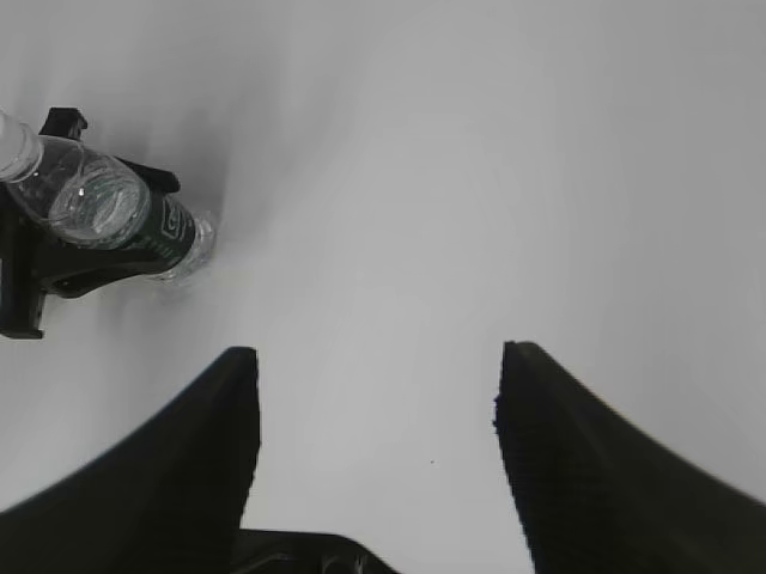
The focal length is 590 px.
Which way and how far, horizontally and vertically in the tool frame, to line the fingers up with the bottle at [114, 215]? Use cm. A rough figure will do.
left by 15cm and down by 4cm

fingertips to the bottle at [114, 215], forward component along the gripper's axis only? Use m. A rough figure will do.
0.23m

